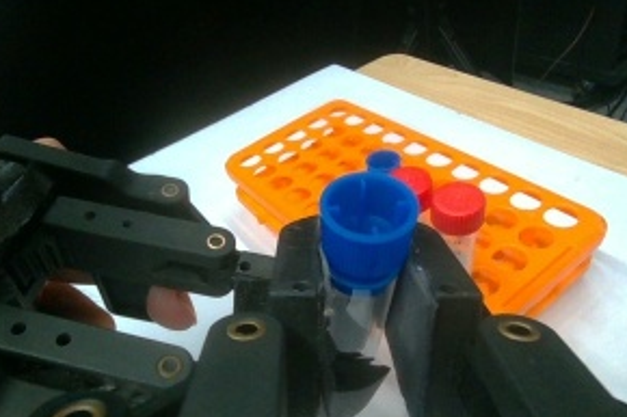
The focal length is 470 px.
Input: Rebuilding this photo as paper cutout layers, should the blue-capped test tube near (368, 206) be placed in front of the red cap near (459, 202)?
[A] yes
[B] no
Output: A
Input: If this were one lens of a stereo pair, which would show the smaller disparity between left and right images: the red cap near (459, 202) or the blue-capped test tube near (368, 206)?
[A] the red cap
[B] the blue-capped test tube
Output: A
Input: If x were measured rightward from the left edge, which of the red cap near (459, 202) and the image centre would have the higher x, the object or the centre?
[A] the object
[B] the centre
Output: A
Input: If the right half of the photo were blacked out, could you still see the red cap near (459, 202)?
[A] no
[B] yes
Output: A
